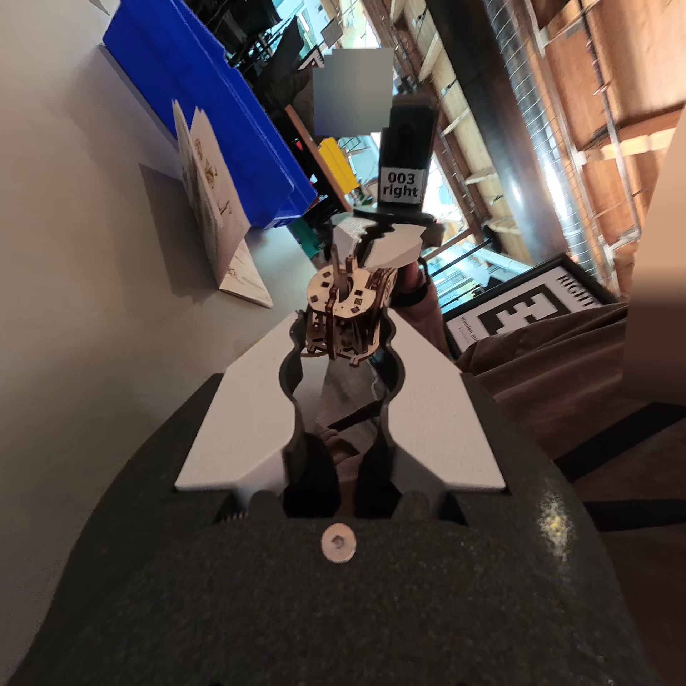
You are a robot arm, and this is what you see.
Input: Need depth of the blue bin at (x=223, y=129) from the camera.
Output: 38 centimeters
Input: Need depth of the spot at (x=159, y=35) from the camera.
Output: 34 centimeters
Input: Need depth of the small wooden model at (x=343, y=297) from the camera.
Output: 14 centimeters
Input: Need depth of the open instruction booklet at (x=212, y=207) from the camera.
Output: 24 centimeters
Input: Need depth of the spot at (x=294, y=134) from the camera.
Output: 167 centimeters
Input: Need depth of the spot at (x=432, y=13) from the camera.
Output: 306 centimeters
